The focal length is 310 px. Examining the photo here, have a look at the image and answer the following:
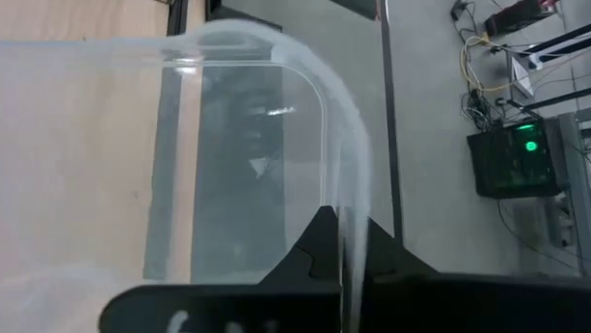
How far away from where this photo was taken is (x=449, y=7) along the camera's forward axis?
2.542 meters

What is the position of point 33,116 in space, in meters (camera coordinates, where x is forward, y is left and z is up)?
(0.247, 0.208, 0.040)

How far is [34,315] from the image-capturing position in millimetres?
229

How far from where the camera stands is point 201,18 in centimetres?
38.0

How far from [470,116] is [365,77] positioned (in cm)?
113.3

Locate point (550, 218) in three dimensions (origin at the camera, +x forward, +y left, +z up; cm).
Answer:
(280.1, -231.7, -47.4)

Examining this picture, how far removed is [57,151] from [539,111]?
3430 millimetres

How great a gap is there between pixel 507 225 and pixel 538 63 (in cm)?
167.5

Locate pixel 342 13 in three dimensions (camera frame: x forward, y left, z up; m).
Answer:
(1.816, -0.276, 0.896)

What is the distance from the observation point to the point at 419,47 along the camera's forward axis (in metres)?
2.190

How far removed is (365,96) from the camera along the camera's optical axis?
1.793 metres

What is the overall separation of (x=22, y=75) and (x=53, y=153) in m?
0.066

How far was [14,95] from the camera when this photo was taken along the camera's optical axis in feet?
0.798

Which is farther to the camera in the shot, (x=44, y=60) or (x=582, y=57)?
(x=582, y=57)

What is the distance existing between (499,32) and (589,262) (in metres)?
1.932

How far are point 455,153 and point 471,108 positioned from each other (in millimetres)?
513

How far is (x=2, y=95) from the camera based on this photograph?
23.9 cm

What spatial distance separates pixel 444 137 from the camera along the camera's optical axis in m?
2.165

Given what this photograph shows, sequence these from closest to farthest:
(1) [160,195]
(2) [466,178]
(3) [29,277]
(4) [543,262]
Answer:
(3) [29,277] → (1) [160,195] → (2) [466,178] → (4) [543,262]

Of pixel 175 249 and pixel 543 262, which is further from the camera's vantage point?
pixel 543 262

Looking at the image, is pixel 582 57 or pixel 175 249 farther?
pixel 582 57

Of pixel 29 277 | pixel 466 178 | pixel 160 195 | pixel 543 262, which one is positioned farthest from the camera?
pixel 543 262

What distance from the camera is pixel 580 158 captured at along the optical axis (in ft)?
6.426
